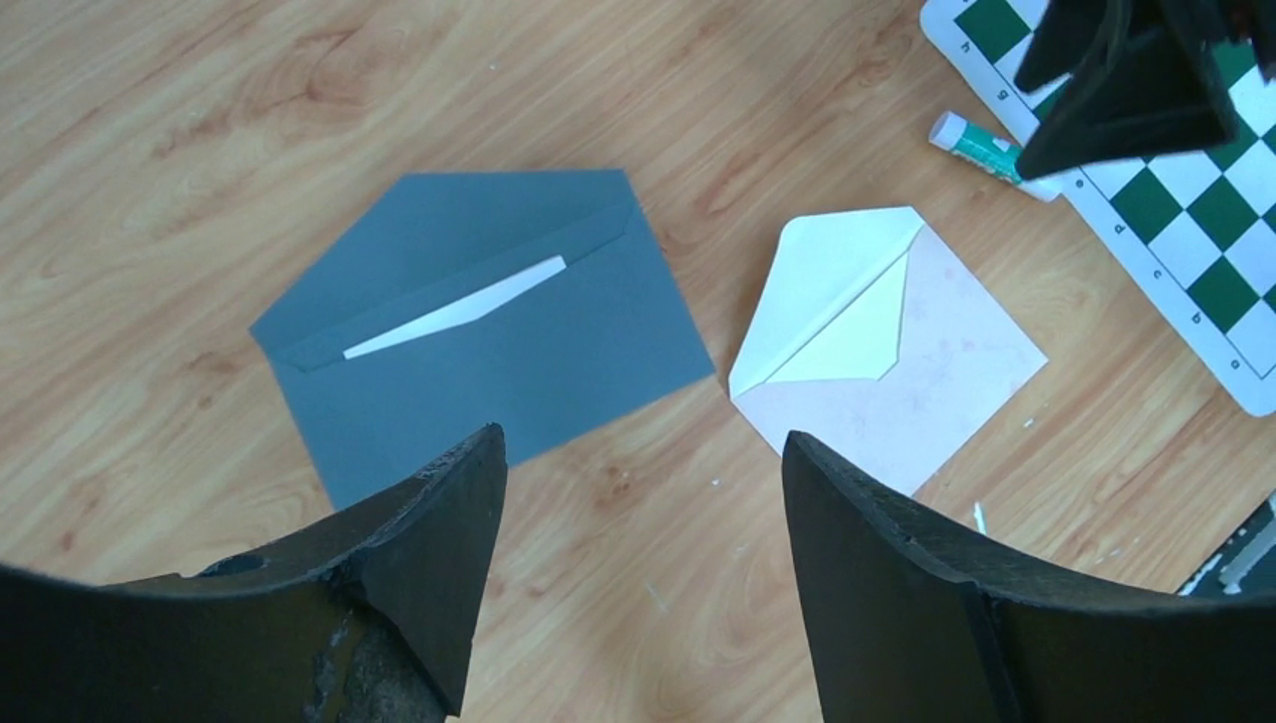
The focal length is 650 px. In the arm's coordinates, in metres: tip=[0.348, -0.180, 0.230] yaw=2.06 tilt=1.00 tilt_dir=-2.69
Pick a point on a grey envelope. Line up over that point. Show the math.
Grey envelope: pixel (497, 362)
Going straight down, the gripper lands at: (619, 442)
Error right in the image ≈ -0.069 m
Error up in the image ≈ 0.043 m
Image right, in the arm's axes = (cos(yaw), sin(yaw)) = (cos(2.06), sin(2.06)) = (-0.470, 0.883)
Image up, in the arm's axes = (-sin(yaw), cos(yaw)) = (-0.883, -0.470)
Move = error right × image right + error up × image up = -0.069 × (-0.470, 0.883) + 0.043 × (-0.883, -0.470) = (-0.006, -0.081) m
Target = tip + move = (0.348, -0.180) + (-0.006, -0.081) = (0.342, -0.261) m
Distance to move = √((-0.006)² + (-0.081)²) = 0.081 m
Lined up before the move (within 0.02 m)? 0.081 ≥ 0.02, so no
